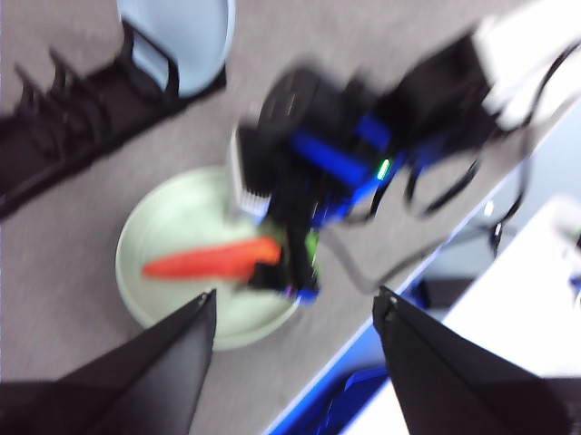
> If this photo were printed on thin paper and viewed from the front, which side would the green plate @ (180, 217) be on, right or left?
left
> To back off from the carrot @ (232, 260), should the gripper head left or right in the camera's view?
right
